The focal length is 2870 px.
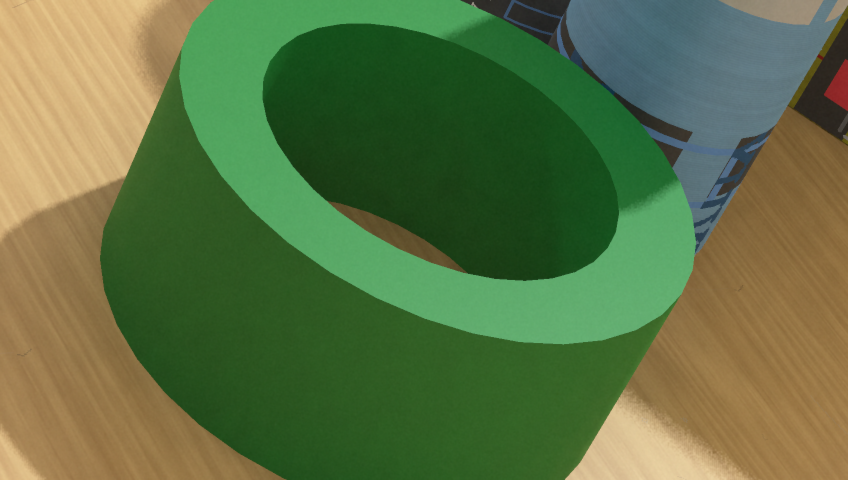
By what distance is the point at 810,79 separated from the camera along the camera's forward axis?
0.721m

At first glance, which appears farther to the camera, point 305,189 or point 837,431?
point 837,431

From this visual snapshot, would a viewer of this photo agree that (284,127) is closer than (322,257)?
No

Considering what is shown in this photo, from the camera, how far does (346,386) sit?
532mm

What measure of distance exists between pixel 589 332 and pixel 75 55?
149mm

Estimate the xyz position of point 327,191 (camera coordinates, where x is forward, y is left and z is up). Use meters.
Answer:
(0.618, 0.021, 0.010)

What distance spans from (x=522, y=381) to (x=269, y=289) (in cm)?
5.0

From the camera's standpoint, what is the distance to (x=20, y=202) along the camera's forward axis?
578 millimetres

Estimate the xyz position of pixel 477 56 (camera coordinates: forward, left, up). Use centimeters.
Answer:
(59.6, -1.1, 3.8)

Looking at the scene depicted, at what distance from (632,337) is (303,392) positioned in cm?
6.4

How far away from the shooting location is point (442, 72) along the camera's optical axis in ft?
1.967

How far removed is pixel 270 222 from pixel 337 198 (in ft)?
0.316

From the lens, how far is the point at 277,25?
22.59 inches

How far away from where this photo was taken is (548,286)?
0.543 metres

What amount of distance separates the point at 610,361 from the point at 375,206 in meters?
0.093

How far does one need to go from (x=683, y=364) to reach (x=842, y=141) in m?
0.121

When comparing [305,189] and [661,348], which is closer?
[305,189]

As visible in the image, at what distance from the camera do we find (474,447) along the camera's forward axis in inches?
21.42

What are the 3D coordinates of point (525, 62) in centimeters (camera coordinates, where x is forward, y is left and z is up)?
(60.0, -2.1, 3.7)

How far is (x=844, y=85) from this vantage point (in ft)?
2.352

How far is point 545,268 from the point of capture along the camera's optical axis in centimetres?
60.0
